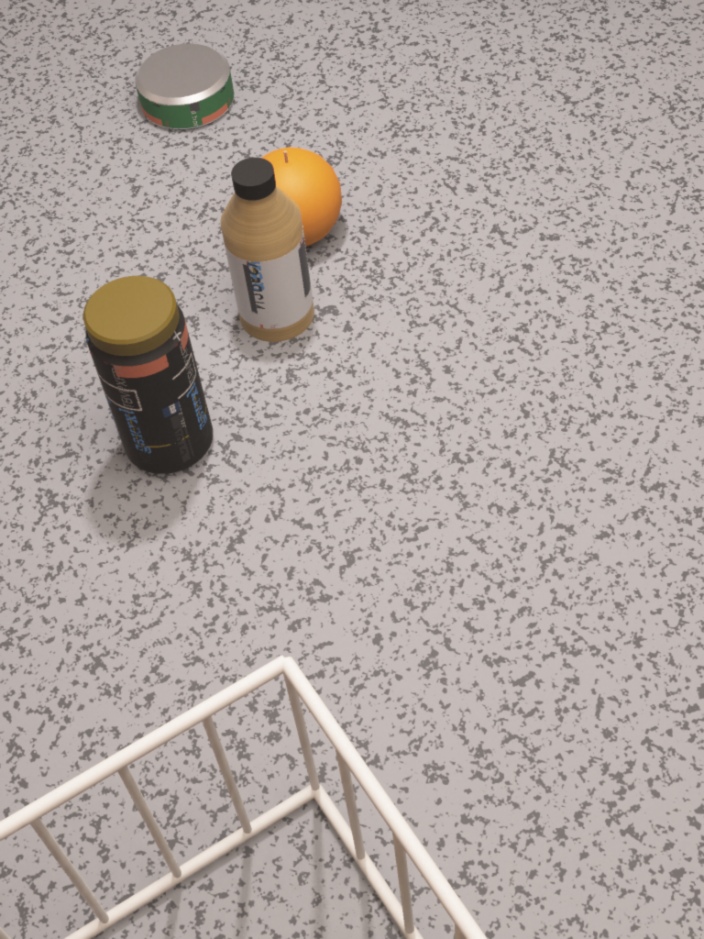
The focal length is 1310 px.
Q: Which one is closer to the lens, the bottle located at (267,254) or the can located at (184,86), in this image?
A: The bottle.
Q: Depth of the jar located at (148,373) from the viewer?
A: Around 844mm.
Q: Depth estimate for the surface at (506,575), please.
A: Around 866mm.
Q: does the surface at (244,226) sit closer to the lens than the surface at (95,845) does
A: No.
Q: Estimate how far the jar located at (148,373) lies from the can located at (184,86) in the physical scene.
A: Around 406mm.
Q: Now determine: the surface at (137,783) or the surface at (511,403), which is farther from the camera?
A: The surface at (511,403).
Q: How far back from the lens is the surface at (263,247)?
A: Around 925mm.
